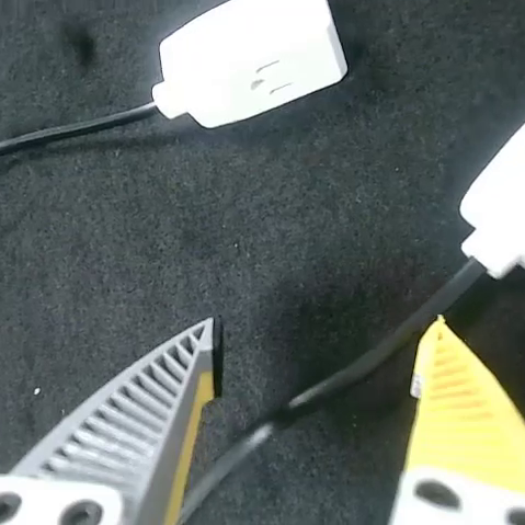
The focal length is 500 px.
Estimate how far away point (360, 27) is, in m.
0.153
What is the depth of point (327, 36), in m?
0.135
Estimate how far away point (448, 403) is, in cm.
9.3
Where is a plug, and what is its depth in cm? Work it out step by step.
Position in the image: (250, 56)
Opposite edges: (152, 92), (333, 22)
Span in the image = √((333 − 152)² + (92 − 22)²) = 194 px
Physical span ≈ 5.5 cm
Depth = focal length × physical span ÷ span in the image = 500 × 5.5 ÷ 194 = 14.2 cm
